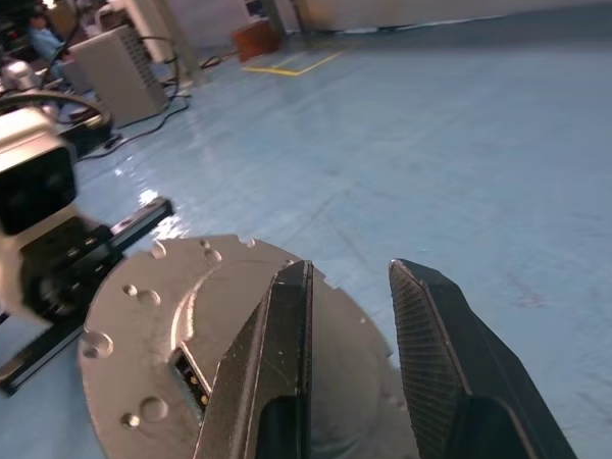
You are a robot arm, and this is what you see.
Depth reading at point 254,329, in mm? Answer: 73
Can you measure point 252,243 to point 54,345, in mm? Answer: 125
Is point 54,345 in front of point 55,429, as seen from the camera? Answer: Yes
